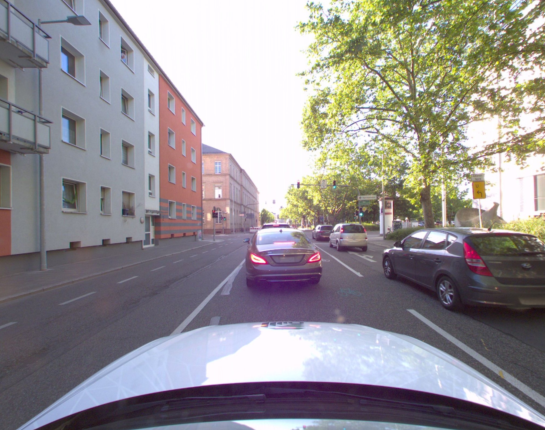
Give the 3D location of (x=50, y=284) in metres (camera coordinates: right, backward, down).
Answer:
(-6.17, -7.40, 1.91)

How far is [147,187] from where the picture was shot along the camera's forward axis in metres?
17.0

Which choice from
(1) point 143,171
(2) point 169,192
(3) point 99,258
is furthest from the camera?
(2) point 169,192

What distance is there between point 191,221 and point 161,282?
17599 millimetres

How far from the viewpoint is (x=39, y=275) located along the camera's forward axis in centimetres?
844

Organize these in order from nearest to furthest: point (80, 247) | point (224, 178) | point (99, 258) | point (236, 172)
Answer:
point (80, 247)
point (99, 258)
point (224, 178)
point (236, 172)

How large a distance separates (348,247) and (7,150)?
1456 cm

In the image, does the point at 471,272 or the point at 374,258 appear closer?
the point at 471,272

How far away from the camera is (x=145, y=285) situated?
7.11 meters

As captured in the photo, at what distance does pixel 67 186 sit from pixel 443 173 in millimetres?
22140

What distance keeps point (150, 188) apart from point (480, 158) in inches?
796

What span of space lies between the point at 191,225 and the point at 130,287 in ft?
59.1

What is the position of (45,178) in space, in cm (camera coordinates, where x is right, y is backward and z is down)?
(-819, -973, -131)

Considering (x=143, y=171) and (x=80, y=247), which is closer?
(x=80, y=247)

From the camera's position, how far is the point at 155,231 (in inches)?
730

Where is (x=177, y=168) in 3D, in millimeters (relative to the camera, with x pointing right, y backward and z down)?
(-7751, -21624, -3713)

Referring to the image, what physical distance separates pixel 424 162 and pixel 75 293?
16322mm

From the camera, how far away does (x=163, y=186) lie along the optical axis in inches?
753

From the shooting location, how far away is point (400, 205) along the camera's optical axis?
168ft

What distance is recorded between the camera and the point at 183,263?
11.2 m

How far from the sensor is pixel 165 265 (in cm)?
1080

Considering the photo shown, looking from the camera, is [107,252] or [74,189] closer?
[74,189]

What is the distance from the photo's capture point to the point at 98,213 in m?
12.4
